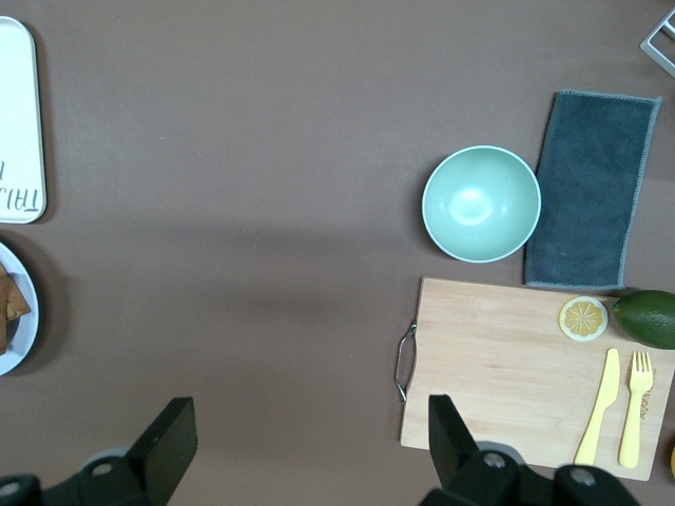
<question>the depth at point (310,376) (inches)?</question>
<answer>Approximately 22.1 inches.</answer>
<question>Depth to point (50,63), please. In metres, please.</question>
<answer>Approximately 0.531 metres.</answer>
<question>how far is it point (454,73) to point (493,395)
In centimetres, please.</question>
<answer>Approximately 41.4 centimetres.</answer>
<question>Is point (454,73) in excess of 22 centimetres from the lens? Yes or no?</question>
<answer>Yes.</answer>
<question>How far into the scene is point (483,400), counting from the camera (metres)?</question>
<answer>Approximately 0.536 metres.</answer>
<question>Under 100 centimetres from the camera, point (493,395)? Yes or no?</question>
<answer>Yes.</answer>
